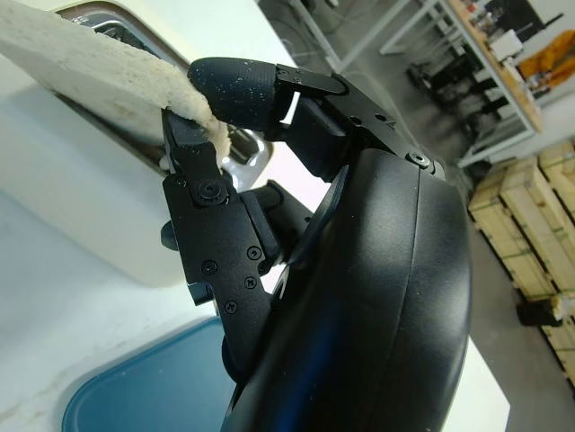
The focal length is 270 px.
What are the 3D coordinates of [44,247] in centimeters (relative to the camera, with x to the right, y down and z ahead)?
(-21.7, 3.4, 24.8)

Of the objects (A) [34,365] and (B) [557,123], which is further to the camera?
(B) [557,123]

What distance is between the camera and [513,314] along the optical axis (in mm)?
2401

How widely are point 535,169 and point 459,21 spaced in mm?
1520

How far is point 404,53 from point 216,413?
3893 mm

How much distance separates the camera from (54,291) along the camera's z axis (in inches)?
9.46

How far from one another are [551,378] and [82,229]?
378.9 cm

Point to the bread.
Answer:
(91,67)

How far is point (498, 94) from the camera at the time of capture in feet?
10.922

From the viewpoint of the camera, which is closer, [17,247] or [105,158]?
[105,158]

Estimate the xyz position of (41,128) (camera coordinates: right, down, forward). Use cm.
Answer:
(-13.0, -4.6, 14.6)

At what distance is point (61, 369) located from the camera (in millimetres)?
223

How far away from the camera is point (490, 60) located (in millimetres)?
2376

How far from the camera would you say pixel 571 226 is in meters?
2.189

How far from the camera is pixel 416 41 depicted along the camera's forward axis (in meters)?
3.461

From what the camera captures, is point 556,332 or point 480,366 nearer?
point 480,366

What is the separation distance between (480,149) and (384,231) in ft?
12.273

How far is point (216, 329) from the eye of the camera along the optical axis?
307 mm
